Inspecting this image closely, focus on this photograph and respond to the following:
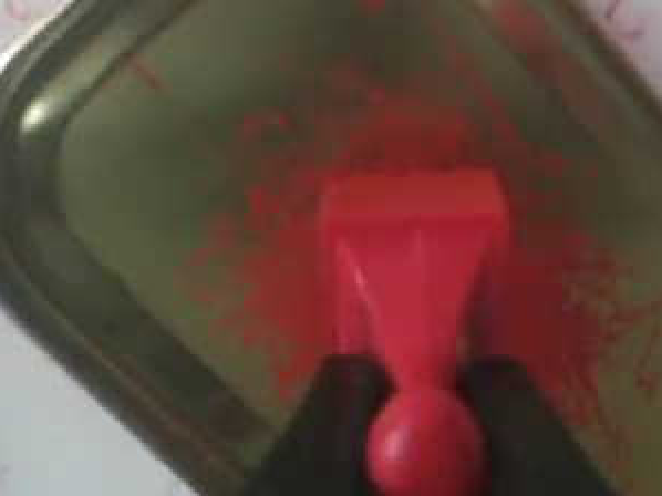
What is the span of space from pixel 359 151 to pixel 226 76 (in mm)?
21

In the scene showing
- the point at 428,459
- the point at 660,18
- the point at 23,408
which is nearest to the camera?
the point at 428,459

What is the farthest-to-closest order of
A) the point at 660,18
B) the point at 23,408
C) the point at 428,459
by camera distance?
the point at 23,408
the point at 660,18
the point at 428,459

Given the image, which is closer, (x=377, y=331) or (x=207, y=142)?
(x=377, y=331)

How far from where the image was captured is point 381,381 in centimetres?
11.5

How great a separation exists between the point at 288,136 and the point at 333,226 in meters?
0.03

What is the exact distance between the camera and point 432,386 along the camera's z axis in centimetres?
10.7

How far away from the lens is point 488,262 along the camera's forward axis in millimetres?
119

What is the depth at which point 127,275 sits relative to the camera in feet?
0.52

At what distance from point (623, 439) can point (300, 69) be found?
0.07m

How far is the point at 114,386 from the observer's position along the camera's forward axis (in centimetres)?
16.4

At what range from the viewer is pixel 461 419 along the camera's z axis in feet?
0.34

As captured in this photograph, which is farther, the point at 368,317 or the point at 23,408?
the point at 23,408

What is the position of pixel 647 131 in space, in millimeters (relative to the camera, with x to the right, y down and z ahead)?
(44, -16, 147)

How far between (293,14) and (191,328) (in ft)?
0.16

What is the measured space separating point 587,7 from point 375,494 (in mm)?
75

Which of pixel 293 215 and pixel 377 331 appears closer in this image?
pixel 377 331

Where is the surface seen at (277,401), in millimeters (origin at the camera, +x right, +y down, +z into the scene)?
(-8, 23, 165)

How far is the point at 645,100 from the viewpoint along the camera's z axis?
0.15m

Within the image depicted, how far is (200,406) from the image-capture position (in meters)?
0.17

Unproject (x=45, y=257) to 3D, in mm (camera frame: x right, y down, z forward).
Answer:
(-40, 1, 158)

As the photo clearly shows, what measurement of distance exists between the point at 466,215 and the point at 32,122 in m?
0.07

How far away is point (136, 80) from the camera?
0.15m
